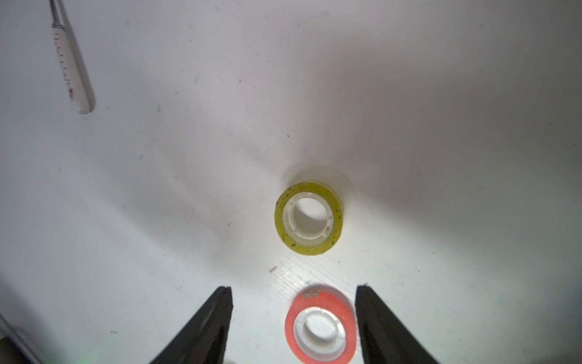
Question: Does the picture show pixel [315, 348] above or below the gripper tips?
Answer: below

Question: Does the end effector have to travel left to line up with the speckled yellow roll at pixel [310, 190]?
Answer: nope

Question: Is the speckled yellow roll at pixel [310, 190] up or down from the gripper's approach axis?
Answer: up

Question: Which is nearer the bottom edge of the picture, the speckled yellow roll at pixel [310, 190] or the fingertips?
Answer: the fingertips

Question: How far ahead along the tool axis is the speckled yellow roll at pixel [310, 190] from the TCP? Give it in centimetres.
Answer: 5.9 cm

